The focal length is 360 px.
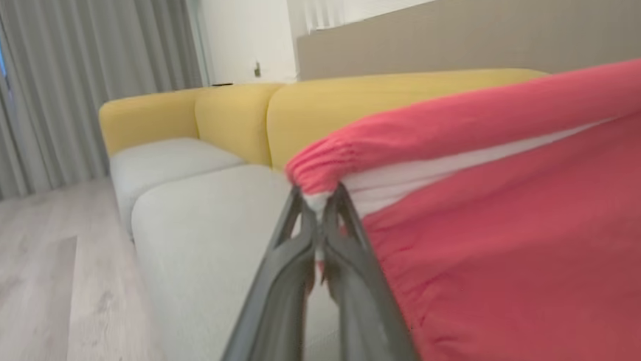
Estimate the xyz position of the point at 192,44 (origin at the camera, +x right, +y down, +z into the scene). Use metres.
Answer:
(-1.194, -1.272, 3.300)

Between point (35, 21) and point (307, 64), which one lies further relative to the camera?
point (35, 21)

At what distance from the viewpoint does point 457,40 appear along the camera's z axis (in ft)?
3.458

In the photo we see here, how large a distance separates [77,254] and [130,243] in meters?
0.244

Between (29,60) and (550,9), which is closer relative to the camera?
(550,9)

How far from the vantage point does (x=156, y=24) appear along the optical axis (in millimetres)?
3105

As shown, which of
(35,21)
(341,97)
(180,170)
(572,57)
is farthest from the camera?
(35,21)

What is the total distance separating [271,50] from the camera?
2.024m

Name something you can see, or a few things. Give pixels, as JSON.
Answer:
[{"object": "waistband", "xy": [323, 164]}]

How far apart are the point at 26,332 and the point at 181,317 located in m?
0.919

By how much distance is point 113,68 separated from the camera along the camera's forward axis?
2.988 m

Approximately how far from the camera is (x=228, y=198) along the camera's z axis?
1137 mm

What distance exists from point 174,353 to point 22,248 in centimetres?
173.0

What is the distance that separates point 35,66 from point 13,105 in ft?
1.148

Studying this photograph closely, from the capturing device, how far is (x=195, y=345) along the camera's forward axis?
0.590 metres

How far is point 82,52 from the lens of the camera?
9.348 ft

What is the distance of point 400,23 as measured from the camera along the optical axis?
1.222 m

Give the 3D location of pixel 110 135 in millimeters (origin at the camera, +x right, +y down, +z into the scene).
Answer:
(-1405, -301, 2370)
